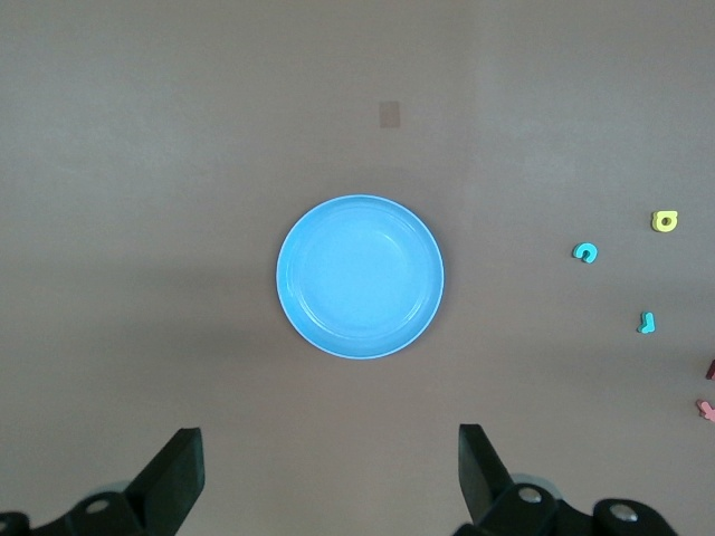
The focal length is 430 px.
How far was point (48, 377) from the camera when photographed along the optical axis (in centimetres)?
57.0

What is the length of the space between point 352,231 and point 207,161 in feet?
0.639

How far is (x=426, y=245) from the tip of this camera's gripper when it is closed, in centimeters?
37.7

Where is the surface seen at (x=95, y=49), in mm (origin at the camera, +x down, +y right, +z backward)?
(-262, -312, -504)

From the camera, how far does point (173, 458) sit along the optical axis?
12.6cm

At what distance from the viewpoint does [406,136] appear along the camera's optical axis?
1.678 feet

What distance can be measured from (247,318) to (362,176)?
229mm

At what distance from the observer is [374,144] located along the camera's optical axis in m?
0.514

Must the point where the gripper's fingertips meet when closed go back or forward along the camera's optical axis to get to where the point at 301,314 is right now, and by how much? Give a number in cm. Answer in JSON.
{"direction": "forward", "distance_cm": 36.8}

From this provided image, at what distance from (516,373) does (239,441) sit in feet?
1.233

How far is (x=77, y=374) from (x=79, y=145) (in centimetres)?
29.5

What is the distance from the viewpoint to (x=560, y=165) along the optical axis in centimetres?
51.2

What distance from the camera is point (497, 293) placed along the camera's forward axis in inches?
21.16

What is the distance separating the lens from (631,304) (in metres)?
0.536

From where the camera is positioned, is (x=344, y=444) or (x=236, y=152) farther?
(x=344, y=444)

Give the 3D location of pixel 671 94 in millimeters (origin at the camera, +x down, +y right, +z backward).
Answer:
(-207, 360, -497)

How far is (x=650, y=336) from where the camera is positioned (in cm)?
54.2

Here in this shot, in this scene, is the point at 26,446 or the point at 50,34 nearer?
the point at 50,34

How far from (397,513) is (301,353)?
10.27 inches

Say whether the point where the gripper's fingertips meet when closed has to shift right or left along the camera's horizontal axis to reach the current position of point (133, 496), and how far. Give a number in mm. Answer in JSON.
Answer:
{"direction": "left", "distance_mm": 50}

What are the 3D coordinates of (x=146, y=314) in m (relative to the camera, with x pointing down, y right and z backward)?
(0.053, -0.275, -0.553)

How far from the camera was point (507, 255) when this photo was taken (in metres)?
0.530

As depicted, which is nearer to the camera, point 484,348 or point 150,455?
point 484,348

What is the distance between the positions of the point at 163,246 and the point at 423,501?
0.481 metres

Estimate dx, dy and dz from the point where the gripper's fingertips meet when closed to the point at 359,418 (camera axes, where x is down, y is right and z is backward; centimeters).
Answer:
(12.9, 0.8, -40.4)
